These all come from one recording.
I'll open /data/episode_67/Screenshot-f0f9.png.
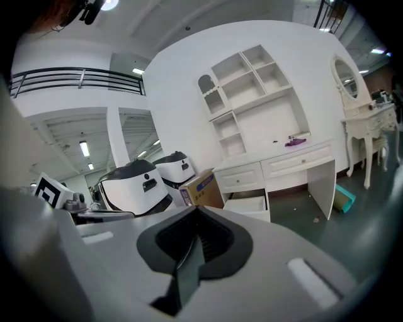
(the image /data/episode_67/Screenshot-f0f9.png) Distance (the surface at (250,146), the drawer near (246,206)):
72.5 cm
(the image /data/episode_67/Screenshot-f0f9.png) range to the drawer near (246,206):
75.8 cm
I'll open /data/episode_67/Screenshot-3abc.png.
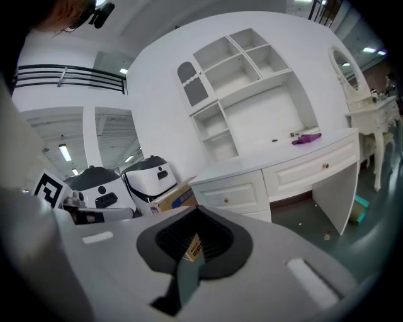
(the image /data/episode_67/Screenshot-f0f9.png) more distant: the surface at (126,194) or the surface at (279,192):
The surface at (279,192)
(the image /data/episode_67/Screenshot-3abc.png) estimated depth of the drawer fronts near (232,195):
44.0 cm
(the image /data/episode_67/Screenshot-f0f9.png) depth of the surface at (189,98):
138.9 cm
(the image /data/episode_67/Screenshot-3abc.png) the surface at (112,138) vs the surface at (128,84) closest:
The surface at (128,84)
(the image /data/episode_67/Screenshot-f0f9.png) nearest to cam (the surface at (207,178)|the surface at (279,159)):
The surface at (279,159)
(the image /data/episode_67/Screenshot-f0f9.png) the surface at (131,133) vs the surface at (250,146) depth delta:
171.8 cm
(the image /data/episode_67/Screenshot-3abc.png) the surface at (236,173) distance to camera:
41.2 cm
